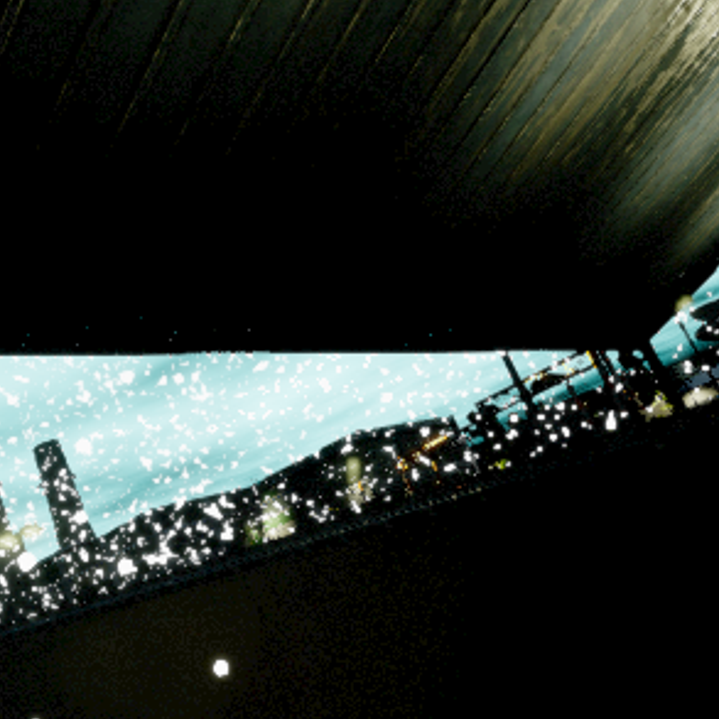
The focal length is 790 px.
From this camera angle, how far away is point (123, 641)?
9314 mm

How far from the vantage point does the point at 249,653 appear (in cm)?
835

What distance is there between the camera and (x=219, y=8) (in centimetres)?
449

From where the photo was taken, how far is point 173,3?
423cm

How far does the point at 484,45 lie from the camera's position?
677 centimetres

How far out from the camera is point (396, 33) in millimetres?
5819

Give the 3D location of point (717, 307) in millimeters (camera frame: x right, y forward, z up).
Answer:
(25768, 64445, 3690)

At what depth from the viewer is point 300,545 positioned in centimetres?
800

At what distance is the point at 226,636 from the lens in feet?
27.9

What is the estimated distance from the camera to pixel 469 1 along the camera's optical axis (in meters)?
6.21

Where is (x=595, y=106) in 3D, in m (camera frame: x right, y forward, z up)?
(2.43, 9.19, 2.72)
